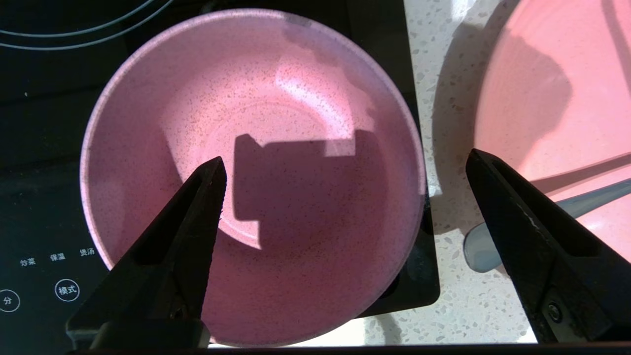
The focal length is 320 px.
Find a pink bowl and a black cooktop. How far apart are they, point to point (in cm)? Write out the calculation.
Pink bowl: pixel (276, 99), depth: about 15.4 cm
Black cooktop: pixel (45, 148), depth: about 16.1 cm
Gap in the image plane: about 11.9 cm
Depth gap = 16.1 - 15.4 = 0.7 cm
Distance = sqrt(gap in the image plane^2 + depth gap^2) = sqrt(11.9^2 + 0.7^2) = 11.9 cm
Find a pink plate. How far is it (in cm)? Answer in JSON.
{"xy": [557, 88], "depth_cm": 16.1}
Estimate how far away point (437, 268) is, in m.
0.177
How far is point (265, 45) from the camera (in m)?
0.128
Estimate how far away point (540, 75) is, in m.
0.159
